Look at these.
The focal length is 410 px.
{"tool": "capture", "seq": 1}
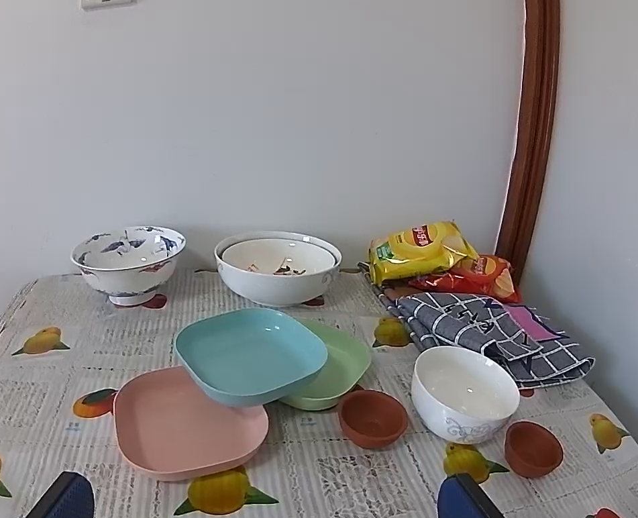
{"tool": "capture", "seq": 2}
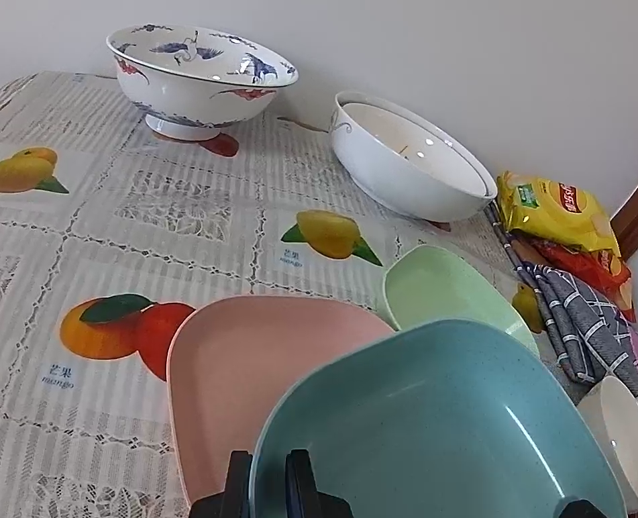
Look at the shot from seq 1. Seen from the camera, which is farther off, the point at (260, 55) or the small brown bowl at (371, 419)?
For the point at (260, 55) versus the small brown bowl at (371, 419), the deeper object is the point at (260, 55).
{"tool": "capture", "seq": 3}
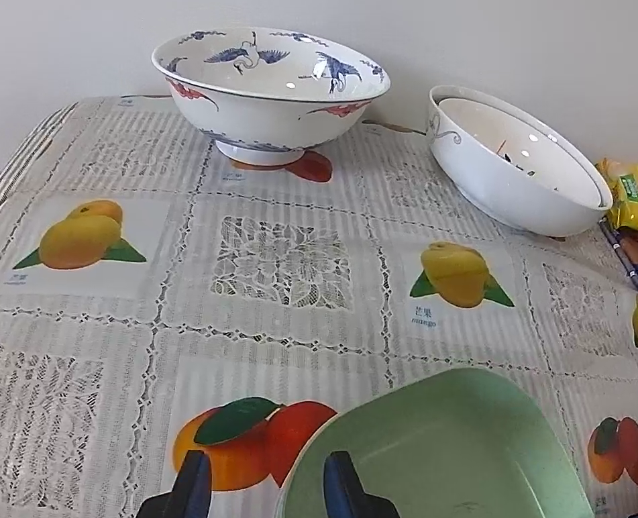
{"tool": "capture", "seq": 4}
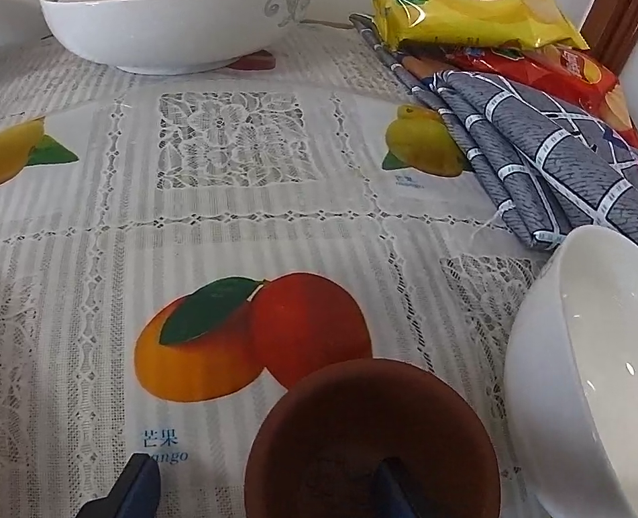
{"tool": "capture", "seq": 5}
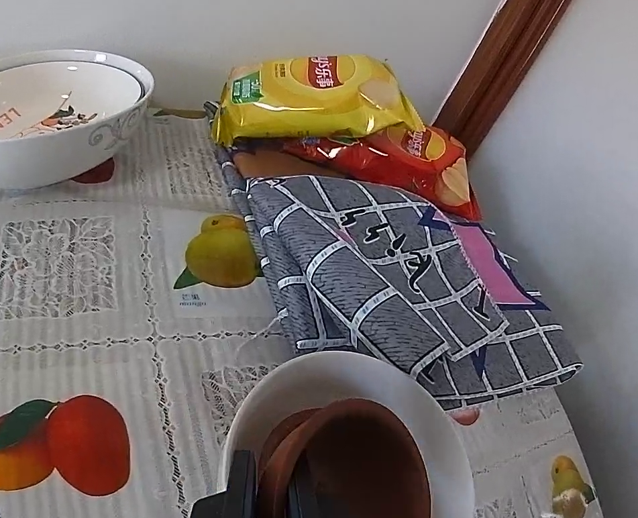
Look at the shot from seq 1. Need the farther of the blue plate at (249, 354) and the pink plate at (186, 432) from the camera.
Comparing how far the blue plate at (249, 354) and the pink plate at (186, 432) are from the camera, the farther is the blue plate.
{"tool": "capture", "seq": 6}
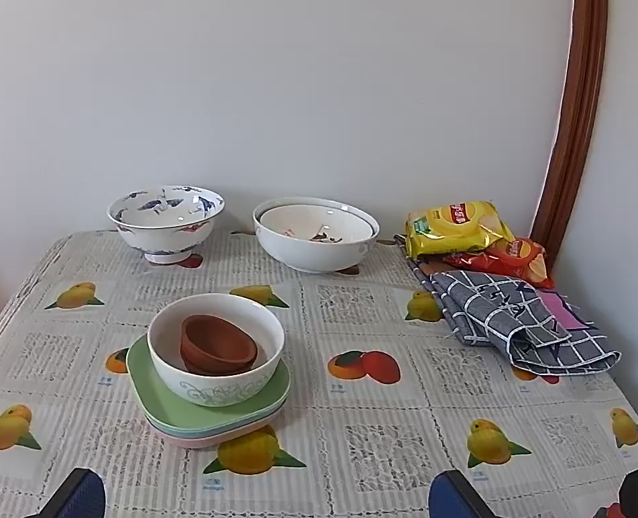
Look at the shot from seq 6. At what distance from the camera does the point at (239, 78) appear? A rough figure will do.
The point at (239, 78) lies at roughly 644 mm from the camera.
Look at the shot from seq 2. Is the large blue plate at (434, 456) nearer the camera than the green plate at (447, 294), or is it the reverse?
Between the large blue plate at (434, 456) and the green plate at (447, 294), the one more in the foreground is the large blue plate.
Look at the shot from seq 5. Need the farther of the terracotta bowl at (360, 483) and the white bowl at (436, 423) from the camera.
Out of the terracotta bowl at (360, 483) and the white bowl at (436, 423), the one further from the camera is the white bowl.
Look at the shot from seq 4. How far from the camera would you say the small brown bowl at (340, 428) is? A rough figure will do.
The depth of the small brown bowl at (340, 428) is 113 mm.
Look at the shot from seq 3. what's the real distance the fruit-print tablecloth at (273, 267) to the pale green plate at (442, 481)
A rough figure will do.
The 3D distance between the fruit-print tablecloth at (273, 267) and the pale green plate at (442, 481) comes to 151 mm.
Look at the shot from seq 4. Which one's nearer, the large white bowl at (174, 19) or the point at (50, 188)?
Of the large white bowl at (174, 19) and the point at (50, 188), nearest the camera position is the point at (50, 188).
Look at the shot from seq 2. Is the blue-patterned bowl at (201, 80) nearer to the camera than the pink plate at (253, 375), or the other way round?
For the pink plate at (253, 375) versus the blue-patterned bowl at (201, 80), closer to the camera is the pink plate.
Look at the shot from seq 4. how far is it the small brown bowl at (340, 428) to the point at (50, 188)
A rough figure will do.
The actual distance between the small brown bowl at (340, 428) and the point at (50, 188) is close to 168 mm.
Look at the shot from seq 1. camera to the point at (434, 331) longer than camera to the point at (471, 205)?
No
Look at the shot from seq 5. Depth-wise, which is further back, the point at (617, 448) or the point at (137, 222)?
Of the point at (617, 448) and the point at (137, 222), the more distant from the viewpoint is the point at (617, 448).
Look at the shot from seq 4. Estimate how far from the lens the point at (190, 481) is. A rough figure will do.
By my estimate, the point at (190, 481) is 105 mm from the camera.
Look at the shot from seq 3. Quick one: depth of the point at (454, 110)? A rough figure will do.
The depth of the point at (454, 110) is 391 mm.
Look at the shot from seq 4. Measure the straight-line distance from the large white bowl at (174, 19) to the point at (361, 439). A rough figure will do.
The distance from the large white bowl at (174, 19) to the point at (361, 439) is 227 mm.
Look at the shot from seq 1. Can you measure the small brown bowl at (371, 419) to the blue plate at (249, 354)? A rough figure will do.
The small brown bowl at (371, 419) and the blue plate at (249, 354) are 149 mm apart.
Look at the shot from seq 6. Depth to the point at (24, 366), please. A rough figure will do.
The point at (24, 366) has a depth from the camera of 370 mm.
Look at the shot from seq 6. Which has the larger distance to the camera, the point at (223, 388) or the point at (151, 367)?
Between the point at (223, 388) and the point at (151, 367), the greater distance from the camera belongs to the point at (151, 367).
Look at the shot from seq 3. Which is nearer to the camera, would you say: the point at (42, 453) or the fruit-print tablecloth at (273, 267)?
Measured from the camera, the closer of the point at (42, 453) and the fruit-print tablecloth at (273, 267) is the point at (42, 453).
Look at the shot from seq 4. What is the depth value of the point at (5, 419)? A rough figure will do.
The estimated depth of the point at (5, 419) from the camera is 100 mm.
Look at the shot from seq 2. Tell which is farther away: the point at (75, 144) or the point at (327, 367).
Between the point at (327, 367) and the point at (75, 144), the one that lies farther from the camera is the point at (75, 144).
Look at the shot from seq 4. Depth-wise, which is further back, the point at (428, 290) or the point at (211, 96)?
Depth comparison of the point at (428, 290) and the point at (211, 96): the farther is the point at (211, 96).
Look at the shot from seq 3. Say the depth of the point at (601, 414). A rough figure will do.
Looking through the camera, the point at (601, 414) is about 226 mm away.
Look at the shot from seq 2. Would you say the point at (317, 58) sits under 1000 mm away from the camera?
Yes
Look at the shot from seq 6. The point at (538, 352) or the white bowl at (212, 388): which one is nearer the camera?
Between the point at (538, 352) and the white bowl at (212, 388), the one that comes first in depth is the white bowl at (212, 388).
